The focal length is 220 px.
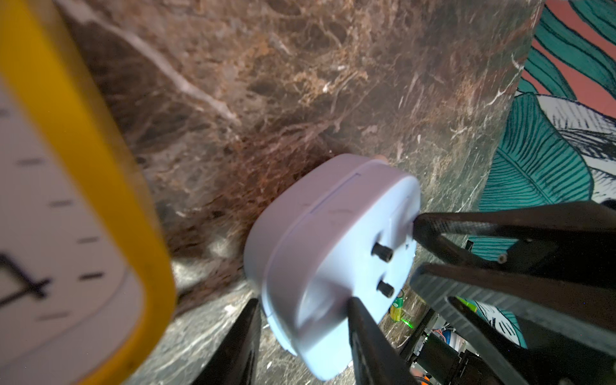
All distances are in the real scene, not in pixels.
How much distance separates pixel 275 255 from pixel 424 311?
0.47 meters

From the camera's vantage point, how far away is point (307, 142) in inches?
4.11

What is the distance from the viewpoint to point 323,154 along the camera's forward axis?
0.11m

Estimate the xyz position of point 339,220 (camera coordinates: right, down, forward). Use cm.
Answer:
(1.4, 1.2, 8.4)

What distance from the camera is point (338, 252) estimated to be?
80 mm

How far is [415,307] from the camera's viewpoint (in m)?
0.37

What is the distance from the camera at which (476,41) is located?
0.662 feet

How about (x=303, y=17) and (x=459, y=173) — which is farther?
(x=459, y=173)

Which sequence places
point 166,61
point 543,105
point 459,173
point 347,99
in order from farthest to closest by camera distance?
point 543,105 > point 459,173 > point 347,99 > point 166,61

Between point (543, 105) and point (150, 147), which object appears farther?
point (543, 105)

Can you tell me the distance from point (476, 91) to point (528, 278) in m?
0.24

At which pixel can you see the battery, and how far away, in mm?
(398,308), 277 mm

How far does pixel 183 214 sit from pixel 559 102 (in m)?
0.64

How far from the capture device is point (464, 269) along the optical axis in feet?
0.30

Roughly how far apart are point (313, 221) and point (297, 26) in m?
0.07

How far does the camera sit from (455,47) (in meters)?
0.18

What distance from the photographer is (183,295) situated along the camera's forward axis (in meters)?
0.09

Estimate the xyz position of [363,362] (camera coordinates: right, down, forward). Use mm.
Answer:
(20, 55, 72)
